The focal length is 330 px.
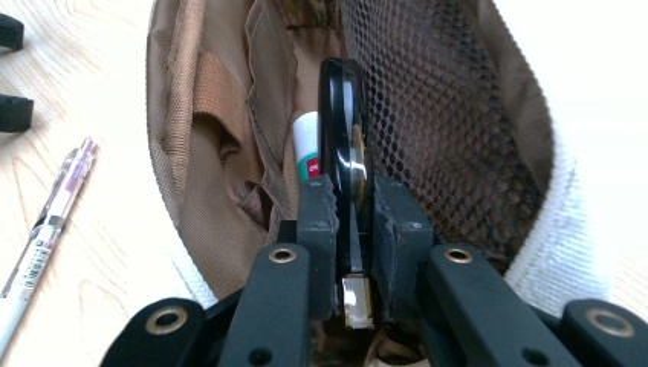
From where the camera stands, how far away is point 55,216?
0.177 metres

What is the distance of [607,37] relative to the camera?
213 millimetres

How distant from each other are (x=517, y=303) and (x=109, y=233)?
0.192 metres

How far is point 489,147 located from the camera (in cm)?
8.7

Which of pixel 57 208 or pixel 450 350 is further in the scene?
pixel 57 208

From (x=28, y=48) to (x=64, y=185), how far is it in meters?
0.164

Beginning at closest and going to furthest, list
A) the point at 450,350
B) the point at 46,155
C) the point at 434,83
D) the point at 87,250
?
the point at 450,350 → the point at 434,83 → the point at 87,250 → the point at 46,155

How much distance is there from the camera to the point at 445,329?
0.066 meters

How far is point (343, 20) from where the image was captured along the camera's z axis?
16.1 cm

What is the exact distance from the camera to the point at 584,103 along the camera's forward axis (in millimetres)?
190

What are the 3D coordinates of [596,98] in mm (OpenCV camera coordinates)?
(158, -49, 191)

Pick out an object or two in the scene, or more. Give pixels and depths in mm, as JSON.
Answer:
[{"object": "black pen", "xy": [346, 144], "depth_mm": 93}]

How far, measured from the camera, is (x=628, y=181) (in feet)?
0.541

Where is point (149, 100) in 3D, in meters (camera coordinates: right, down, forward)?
(-0.038, -0.018, 0.072)

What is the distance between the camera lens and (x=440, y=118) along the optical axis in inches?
4.16

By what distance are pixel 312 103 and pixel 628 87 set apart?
185 mm

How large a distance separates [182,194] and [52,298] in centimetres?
14.8

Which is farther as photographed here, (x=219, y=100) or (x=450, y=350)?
(x=219, y=100)
